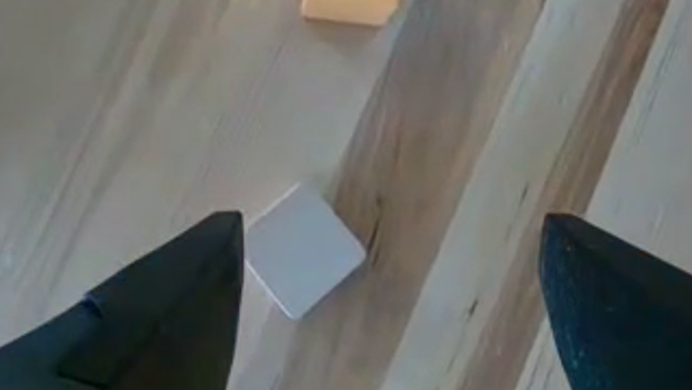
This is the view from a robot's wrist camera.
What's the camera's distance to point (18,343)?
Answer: 6.7 cm
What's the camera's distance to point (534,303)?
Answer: 24.6 cm
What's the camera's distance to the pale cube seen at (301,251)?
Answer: 20.6 cm
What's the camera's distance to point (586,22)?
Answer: 25.0 cm
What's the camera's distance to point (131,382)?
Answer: 6.5 cm
